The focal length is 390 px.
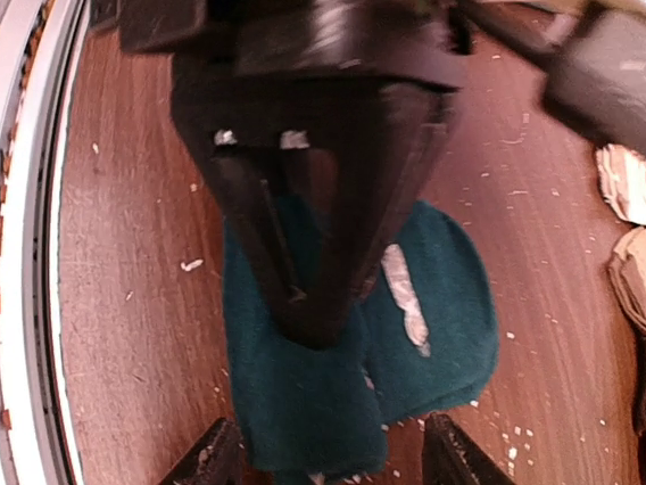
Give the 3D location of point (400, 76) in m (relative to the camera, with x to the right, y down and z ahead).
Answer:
(0.014, -0.030, 0.064)

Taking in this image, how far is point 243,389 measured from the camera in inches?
4.29

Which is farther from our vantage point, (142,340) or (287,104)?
(142,340)

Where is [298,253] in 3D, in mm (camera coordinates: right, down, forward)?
(-7, 3, 114)

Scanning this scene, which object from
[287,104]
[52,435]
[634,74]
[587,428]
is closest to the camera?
[634,74]

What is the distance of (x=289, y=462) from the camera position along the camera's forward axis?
3.78 inches

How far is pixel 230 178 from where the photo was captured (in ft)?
0.326

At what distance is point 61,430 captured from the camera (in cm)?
10.3

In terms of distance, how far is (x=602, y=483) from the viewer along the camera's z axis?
0.172 metres

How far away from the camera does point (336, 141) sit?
0.245ft

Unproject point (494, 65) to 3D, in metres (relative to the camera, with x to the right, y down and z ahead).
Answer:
(0.133, -0.136, 0.258)

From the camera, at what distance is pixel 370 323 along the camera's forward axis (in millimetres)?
150

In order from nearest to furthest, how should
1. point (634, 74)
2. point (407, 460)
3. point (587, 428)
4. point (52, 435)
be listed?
point (634, 74), point (52, 435), point (407, 460), point (587, 428)

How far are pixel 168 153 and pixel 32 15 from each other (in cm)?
12.7

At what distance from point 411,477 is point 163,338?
0.113 meters

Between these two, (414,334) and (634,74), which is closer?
(634,74)

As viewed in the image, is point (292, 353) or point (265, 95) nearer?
point (265, 95)

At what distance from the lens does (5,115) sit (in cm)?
12.5

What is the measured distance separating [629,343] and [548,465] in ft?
0.416

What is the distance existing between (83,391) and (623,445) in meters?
0.315

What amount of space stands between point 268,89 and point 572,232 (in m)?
0.236

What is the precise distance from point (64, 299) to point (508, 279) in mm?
206

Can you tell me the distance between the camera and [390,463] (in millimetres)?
138
